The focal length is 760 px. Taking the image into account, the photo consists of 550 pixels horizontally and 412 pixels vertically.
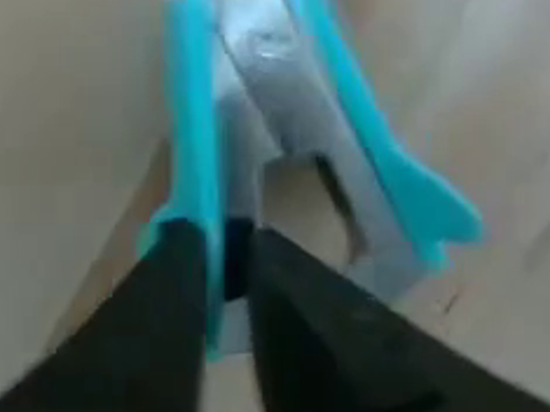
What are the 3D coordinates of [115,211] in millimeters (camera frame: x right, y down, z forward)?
(-26, 1, 120)

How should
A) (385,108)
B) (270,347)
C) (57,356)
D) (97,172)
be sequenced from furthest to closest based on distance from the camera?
(385,108) > (97,172) > (270,347) > (57,356)

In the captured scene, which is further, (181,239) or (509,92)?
(509,92)

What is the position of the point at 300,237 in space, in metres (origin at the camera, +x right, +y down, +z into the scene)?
(0.004, 0.005, 0.136)

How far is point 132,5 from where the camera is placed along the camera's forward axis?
0.105 meters

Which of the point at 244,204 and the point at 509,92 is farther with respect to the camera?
the point at 509,92

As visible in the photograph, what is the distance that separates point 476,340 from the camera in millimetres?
184

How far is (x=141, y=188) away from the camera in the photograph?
121 millimetres

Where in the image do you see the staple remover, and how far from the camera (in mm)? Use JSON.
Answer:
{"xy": [207, 204], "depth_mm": 105}

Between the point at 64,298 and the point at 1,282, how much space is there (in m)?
0.012

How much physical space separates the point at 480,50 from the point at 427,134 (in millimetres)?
18

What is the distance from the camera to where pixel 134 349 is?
0.230 ft

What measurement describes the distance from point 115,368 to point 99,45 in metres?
0.055

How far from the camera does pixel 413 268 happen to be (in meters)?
0.122

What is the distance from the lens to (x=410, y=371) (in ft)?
0.230

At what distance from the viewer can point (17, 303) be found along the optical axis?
0.119 m

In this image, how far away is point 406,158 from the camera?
117mm

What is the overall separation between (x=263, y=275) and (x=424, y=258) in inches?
1.46
